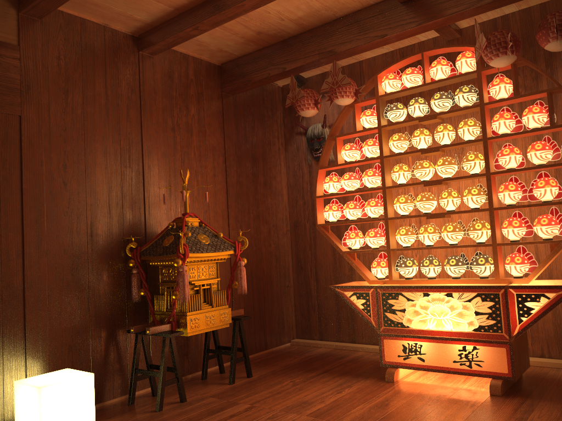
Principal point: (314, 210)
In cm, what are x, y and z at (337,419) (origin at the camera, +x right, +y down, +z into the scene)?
(12, 111, 257)

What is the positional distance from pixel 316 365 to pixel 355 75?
8.21 ft

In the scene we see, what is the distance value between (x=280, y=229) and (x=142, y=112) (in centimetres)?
171

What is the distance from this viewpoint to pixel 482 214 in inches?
144

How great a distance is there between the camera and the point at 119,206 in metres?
3.30

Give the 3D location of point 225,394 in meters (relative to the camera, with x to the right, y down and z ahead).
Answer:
(-0.57, 1.19, 3.12)

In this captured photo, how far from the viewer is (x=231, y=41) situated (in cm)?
375

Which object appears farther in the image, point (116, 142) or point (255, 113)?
point (255, 113)

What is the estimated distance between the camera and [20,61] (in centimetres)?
286

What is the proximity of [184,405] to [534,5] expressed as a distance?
3.60 m

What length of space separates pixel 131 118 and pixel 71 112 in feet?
1.42

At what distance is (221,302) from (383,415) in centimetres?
133

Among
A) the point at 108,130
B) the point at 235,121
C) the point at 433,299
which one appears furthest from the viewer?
the point at 235,121

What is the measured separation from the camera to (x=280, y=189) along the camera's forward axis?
4.70 m

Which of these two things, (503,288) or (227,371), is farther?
(227,371)

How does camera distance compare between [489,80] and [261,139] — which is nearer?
[489,80]

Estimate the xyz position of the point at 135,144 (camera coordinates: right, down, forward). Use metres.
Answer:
(-1.27, -0.47, 3.45)

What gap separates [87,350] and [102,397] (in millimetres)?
325

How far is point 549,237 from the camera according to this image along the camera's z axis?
2837 millimetres

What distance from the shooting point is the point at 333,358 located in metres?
3.94

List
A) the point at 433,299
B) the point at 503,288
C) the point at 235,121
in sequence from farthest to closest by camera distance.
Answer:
the point at 235,121 → the point at 433,299 → the point at 503,288

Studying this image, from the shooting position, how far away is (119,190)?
10.9 ft

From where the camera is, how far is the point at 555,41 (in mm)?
2565
